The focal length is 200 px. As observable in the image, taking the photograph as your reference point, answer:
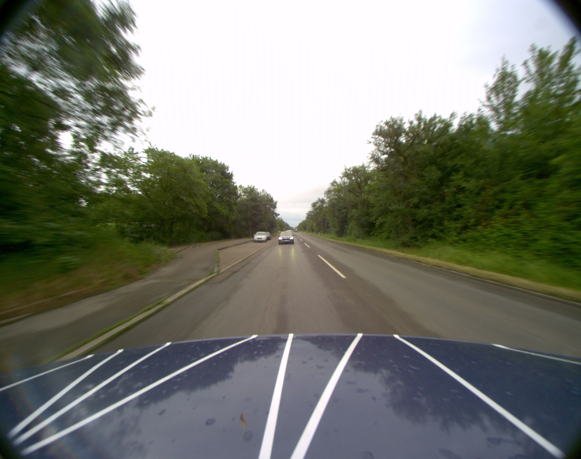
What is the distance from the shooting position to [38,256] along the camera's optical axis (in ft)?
17.3

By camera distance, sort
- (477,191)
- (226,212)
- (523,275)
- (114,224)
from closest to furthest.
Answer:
(523,275)
(477,191)
(114,224)
(226,212)

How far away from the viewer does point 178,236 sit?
1113 inches

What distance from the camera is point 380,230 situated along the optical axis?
23356 mm

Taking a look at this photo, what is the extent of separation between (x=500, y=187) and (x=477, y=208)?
141 centimetres

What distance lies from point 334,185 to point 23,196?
33.9 metres

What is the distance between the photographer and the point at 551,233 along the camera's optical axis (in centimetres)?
746

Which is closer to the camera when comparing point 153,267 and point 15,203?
point 15,203

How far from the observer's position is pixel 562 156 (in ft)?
30.8

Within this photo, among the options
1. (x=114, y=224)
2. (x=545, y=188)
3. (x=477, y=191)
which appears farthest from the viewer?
(x=114, y=224)

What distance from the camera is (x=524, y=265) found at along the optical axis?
7.86 metres

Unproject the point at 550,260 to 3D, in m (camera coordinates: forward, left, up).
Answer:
(7.23, -9.19, -1.01)

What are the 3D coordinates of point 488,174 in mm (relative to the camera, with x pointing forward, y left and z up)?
(11586, -11193, 3230)

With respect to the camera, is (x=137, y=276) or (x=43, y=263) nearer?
(x=43, y=263)

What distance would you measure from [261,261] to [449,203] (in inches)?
486

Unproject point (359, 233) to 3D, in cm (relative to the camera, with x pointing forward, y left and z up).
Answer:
(2561, -847, -24)

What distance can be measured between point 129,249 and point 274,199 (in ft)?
221

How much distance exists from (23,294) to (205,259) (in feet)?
22.1

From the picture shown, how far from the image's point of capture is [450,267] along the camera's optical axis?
32.3 feet

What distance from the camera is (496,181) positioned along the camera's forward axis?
10.6m

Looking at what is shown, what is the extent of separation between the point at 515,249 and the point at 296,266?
30.5 feet

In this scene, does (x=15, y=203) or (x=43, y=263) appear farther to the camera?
(x=15, y=203)

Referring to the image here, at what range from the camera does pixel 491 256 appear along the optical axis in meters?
9.32
